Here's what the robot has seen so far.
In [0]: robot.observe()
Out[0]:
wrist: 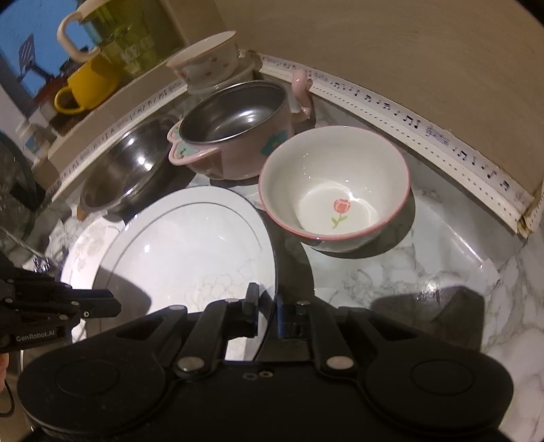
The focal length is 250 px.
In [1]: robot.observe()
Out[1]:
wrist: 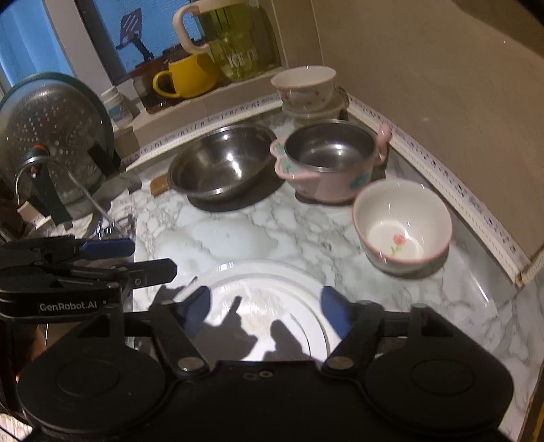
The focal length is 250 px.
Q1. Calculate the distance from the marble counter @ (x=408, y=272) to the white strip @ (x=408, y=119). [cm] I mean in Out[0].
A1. approximately 13cm

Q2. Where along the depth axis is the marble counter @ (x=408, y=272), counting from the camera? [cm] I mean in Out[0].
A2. approximately 18cm

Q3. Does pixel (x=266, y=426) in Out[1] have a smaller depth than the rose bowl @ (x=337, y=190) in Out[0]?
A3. yes

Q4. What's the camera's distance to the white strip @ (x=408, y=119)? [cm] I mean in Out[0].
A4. approximately 18cm

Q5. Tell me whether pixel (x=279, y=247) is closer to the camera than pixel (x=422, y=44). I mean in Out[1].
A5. no

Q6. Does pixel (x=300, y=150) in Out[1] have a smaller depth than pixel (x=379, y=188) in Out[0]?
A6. no

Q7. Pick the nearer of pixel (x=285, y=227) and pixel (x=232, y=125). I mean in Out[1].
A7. pixel (x=285, y=227)

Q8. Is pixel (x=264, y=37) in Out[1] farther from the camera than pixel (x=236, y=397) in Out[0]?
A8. yes

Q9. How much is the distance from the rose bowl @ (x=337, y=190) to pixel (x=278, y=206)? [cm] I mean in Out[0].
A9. approximately 7cm

